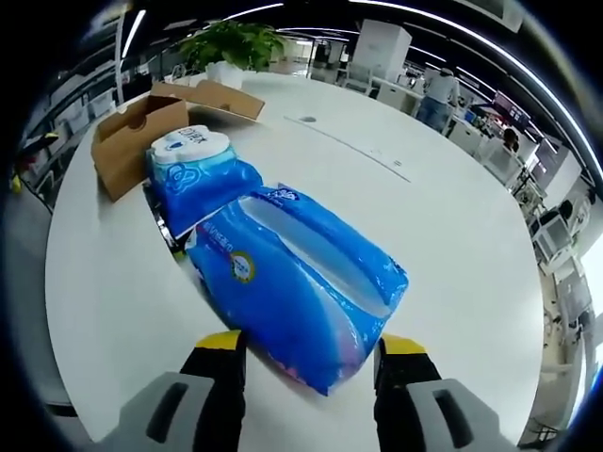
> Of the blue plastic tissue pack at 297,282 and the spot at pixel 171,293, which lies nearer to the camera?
blue plastic tissue pack at 297,282
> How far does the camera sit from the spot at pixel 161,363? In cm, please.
9.8
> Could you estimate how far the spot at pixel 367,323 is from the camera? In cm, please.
9.4
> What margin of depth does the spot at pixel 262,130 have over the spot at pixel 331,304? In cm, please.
22.3
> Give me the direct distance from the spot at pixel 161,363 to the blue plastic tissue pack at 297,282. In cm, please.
12.9
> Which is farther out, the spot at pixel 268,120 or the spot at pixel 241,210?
spot at pixel 268,120
